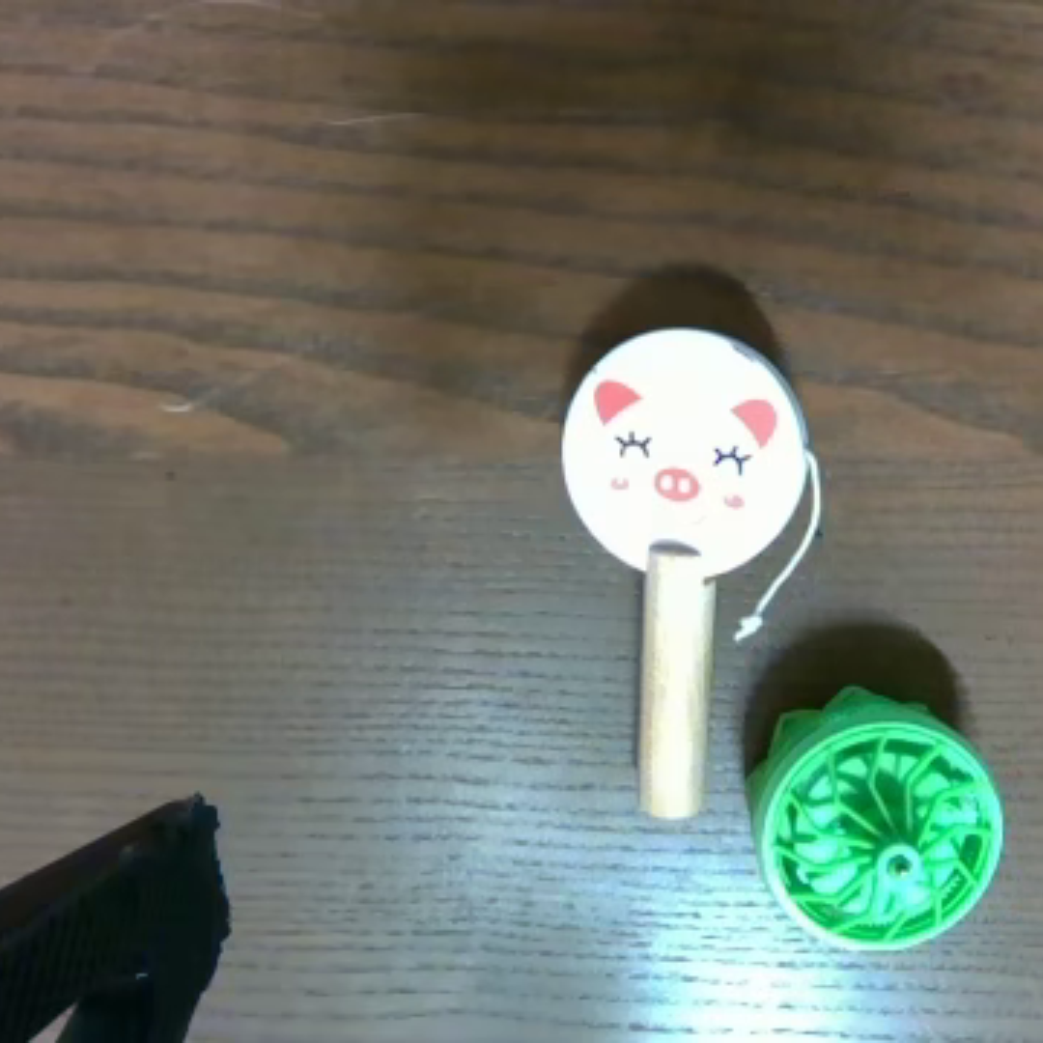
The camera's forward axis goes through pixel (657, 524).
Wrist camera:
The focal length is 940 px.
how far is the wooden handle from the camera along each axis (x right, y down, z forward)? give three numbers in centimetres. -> 0.5, 1.4, 19.1
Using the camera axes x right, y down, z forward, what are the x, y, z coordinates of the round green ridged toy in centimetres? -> 4.3, 5.6, 19.0
